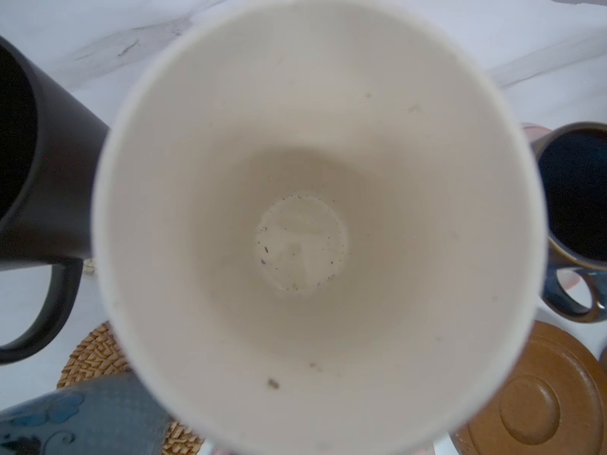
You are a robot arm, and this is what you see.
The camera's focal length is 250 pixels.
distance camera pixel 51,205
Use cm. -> I'd estimate 9.8 centimeters.
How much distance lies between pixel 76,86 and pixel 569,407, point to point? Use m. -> Just about 0.423 meters.
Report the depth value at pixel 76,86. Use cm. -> The camera is 20.7 centimeters from pixel 76,86.
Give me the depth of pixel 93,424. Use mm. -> 109 millimeters, roughly.
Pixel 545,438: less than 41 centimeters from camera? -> Yep
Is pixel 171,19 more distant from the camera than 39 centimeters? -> Nope
